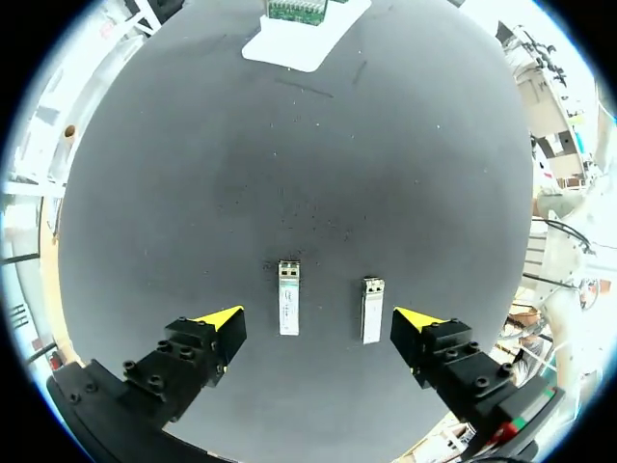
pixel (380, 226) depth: 154 millimetres
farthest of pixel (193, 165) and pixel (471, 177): pixel (471, 177)
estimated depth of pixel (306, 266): 148 millimetres
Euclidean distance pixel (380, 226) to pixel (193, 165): 159 millimetres
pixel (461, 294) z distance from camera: 168 millimetres
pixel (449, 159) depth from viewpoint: 160 millimetres
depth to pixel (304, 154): 145 millimetres
